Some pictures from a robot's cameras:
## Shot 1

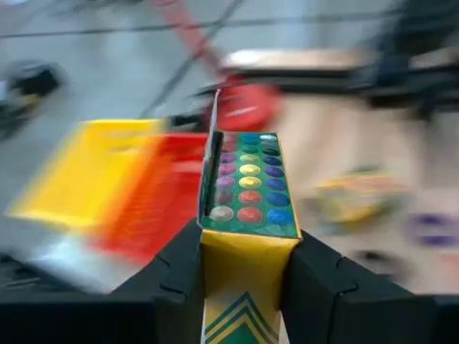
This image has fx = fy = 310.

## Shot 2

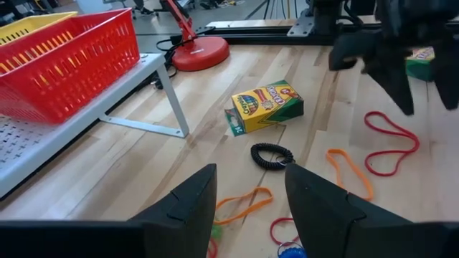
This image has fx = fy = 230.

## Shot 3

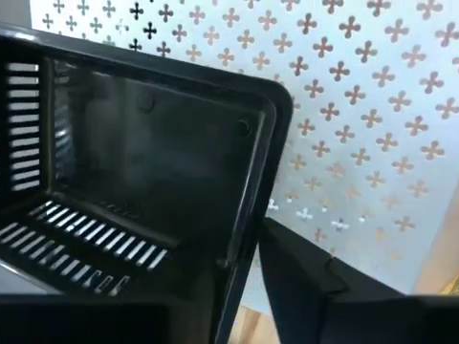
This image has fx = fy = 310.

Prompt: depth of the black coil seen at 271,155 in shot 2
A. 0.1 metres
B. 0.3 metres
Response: B

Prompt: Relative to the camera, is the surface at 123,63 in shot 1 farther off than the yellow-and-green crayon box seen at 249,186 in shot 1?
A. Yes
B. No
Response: A

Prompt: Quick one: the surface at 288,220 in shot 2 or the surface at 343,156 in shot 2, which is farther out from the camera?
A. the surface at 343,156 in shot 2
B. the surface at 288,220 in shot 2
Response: A

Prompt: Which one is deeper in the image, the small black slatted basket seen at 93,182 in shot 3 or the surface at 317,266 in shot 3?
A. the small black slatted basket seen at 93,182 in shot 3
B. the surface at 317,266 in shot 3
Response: A

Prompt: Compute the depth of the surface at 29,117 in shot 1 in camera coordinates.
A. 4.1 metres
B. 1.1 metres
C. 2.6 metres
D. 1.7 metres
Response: C

